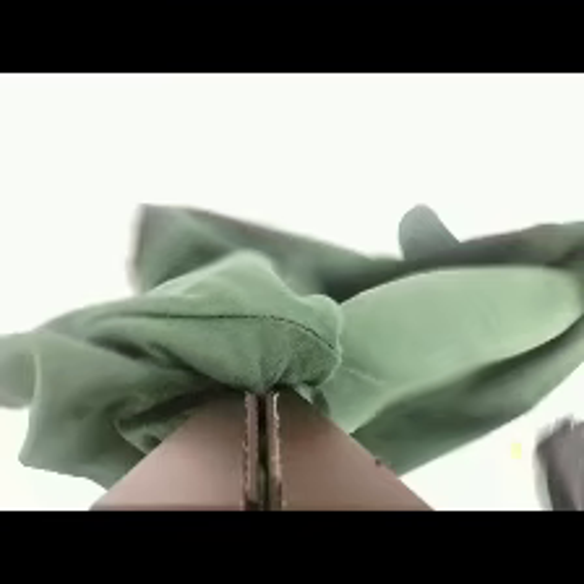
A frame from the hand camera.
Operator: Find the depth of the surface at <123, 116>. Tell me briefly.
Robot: Estimated at 45.6 cm.
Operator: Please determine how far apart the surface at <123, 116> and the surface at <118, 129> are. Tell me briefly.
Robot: About 1.1 cm.
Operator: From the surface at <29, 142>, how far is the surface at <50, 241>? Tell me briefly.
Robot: 6.6 cm
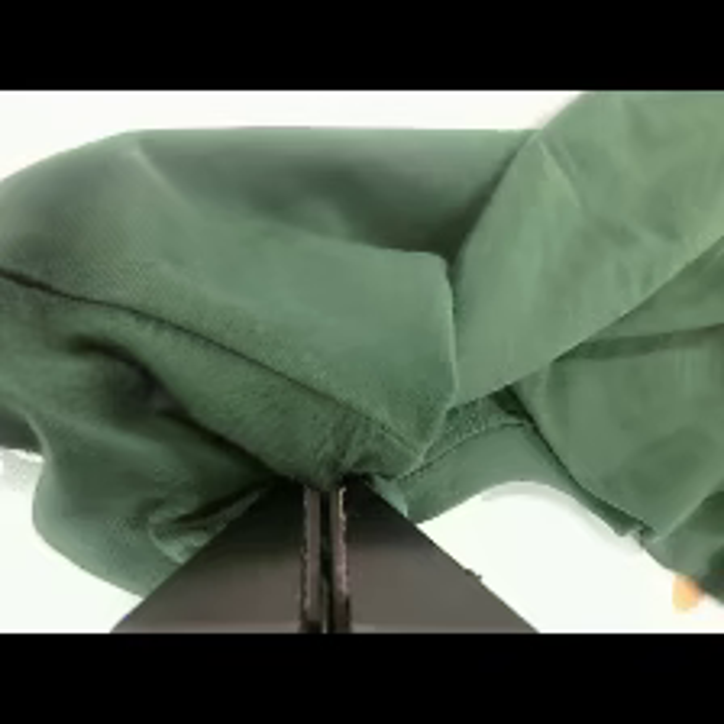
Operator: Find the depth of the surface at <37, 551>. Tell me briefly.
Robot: Estimated at 20.2 cm.
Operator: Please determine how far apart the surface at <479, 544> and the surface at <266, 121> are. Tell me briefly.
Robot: About 18.1 cm.
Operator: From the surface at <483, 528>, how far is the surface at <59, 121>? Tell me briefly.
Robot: 21.0 cm
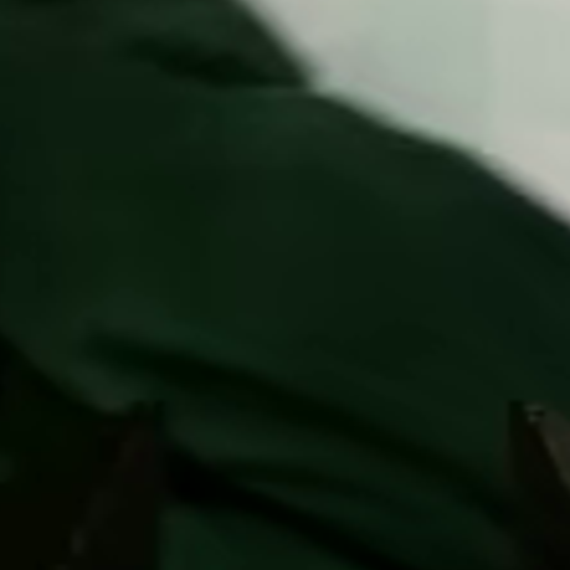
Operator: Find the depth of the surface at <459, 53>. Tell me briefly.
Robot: Estimated at 33.3 cm.
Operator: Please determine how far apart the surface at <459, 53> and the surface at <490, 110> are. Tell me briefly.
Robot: About 1.8 cm.
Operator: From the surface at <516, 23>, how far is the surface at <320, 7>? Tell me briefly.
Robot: 5.4 cm
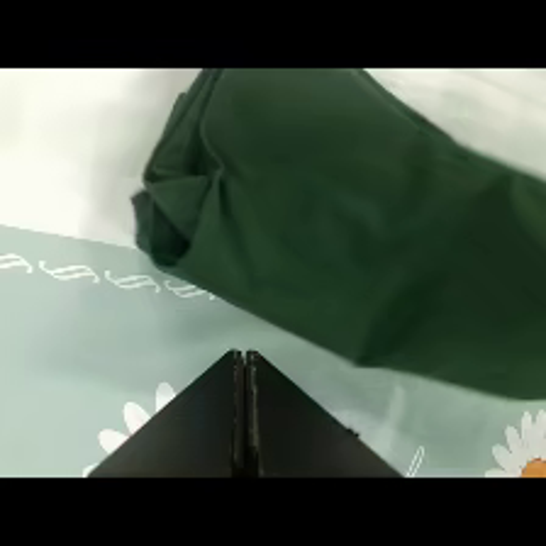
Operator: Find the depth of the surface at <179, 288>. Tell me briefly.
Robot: Estimated at 34.1 cm.
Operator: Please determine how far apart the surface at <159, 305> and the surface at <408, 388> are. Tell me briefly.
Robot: About 19.6 cm.
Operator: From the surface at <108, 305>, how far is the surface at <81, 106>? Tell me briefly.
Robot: 10.9 cm
